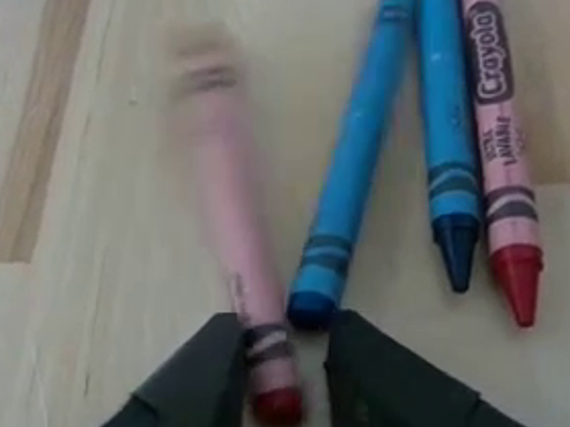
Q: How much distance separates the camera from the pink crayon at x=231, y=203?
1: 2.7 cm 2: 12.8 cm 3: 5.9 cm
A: 2
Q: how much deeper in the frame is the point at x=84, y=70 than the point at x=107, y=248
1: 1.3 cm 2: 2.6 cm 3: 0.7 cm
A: 2
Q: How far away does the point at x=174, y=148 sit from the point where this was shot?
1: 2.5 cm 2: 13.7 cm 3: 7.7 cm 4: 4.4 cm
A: 2
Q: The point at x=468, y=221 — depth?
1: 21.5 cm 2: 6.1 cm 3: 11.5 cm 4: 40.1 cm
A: 3
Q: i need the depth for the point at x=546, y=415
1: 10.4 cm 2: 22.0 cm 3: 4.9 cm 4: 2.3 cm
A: 1
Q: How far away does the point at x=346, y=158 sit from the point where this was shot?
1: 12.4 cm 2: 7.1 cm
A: 1
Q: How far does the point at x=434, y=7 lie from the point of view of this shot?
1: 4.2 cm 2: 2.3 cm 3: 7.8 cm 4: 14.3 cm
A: 4
